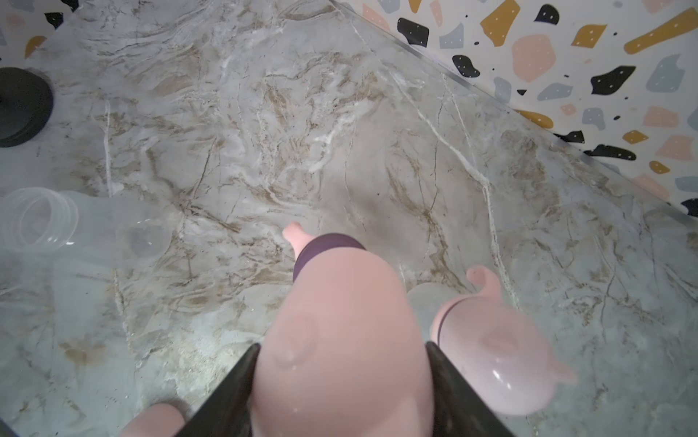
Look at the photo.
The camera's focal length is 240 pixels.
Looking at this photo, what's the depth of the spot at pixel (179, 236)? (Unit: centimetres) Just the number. 34.0
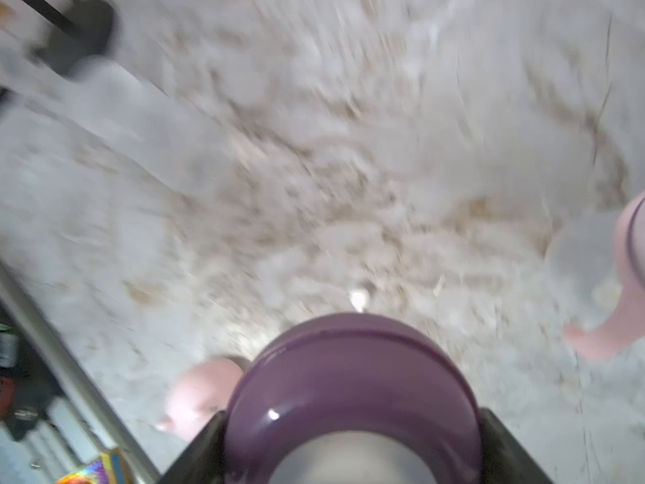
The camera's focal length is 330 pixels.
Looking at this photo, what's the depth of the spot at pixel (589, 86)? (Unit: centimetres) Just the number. 28.3
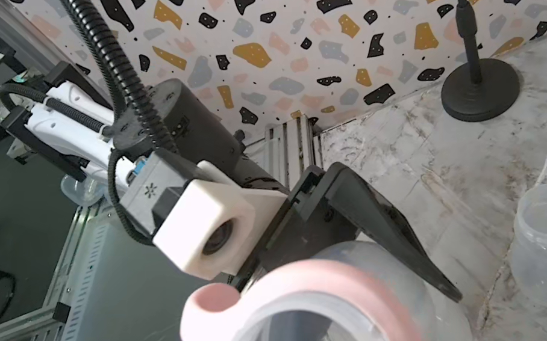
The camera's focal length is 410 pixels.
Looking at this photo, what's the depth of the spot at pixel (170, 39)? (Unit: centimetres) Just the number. 68.2
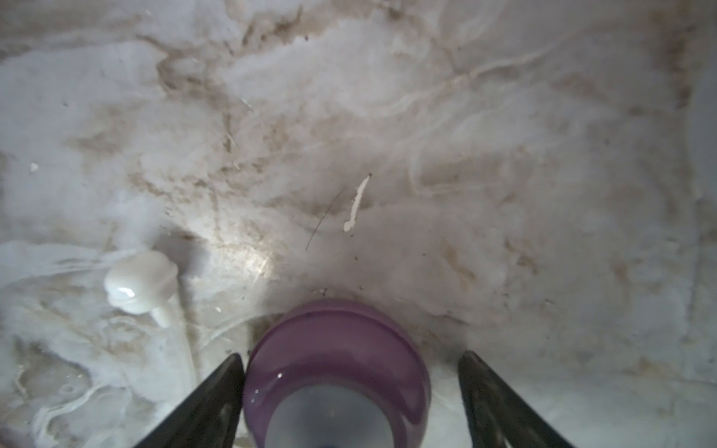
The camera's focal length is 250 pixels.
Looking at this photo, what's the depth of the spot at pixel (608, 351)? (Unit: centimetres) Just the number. 9.4
